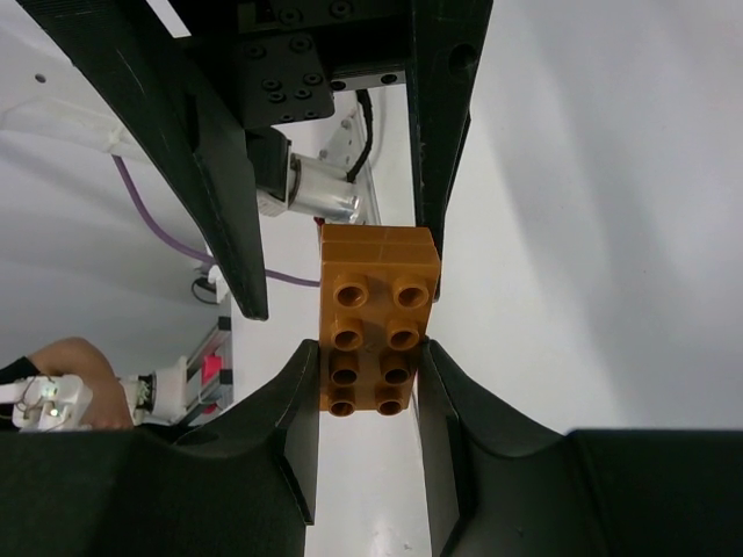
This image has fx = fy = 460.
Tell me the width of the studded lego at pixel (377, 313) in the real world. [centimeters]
approx. 3.1 centimeters

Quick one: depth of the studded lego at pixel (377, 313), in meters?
approx. 0.128 meters

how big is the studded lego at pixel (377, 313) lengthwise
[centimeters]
approx. 6.0 centimeters

